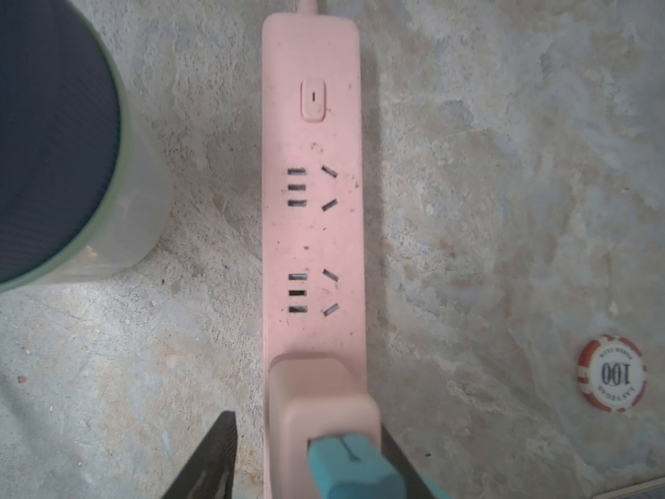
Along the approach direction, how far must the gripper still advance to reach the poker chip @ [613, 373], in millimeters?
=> Still 56 millimeters.
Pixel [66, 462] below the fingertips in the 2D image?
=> Yes.
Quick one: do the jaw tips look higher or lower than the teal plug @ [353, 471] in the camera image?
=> The jaw tips are higher in the camera image.
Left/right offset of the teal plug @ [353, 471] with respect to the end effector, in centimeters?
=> 1.2 centimeters right to line up with the teal plug @ [353, 471].
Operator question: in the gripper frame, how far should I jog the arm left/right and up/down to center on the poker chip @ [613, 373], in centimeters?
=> Aligning the claw with the poker chip @ [613, 373] in the end effector's frame takes 18.2 centimeters right and 3.5 centimeters down.
